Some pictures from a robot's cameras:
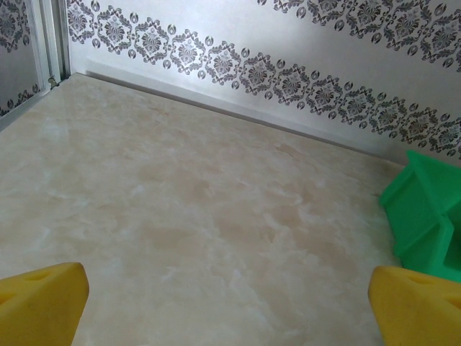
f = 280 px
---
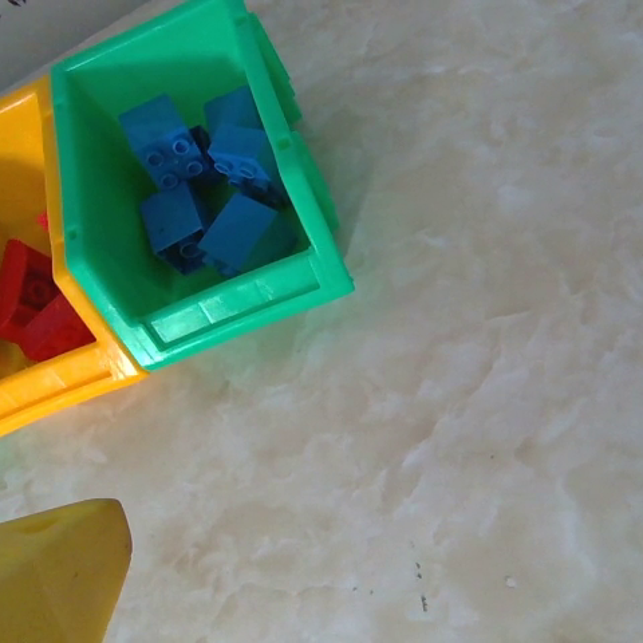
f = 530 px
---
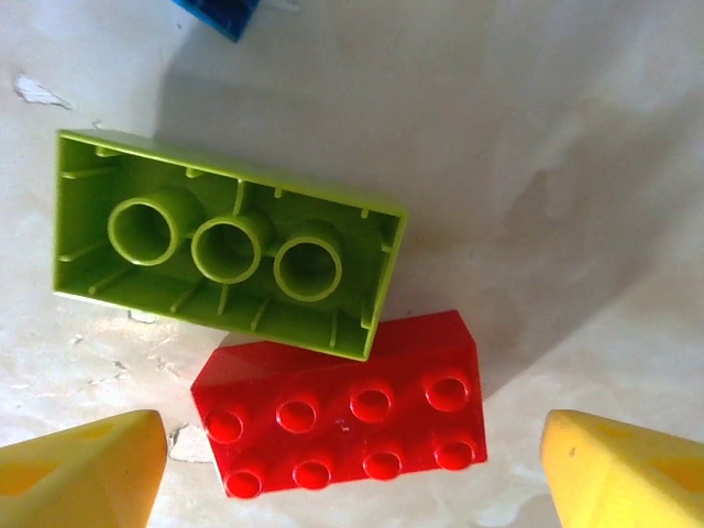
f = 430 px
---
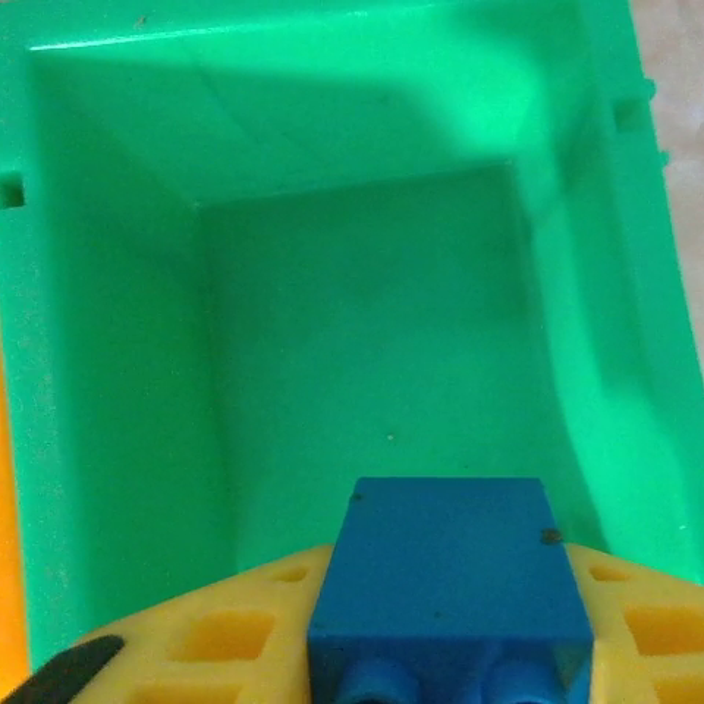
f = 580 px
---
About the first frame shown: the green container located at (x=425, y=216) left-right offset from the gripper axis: 22 cm right
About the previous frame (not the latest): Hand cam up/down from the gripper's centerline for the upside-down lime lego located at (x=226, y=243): up
